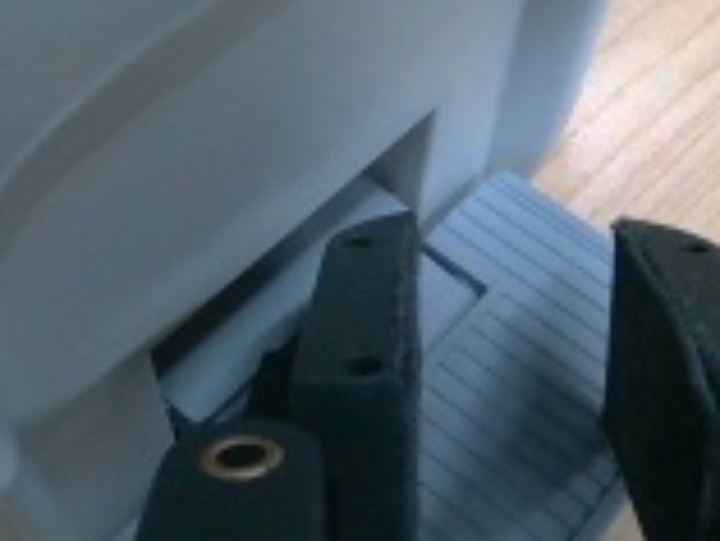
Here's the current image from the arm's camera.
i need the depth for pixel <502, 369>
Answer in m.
About 0.108 meters
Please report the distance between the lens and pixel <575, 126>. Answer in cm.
About 15.4 centimeters
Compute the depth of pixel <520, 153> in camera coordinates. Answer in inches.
About 5.2 inches
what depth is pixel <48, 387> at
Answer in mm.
About 86 millimeters
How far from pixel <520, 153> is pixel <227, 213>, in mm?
About 53 millimeters
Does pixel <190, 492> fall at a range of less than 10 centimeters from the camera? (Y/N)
Y
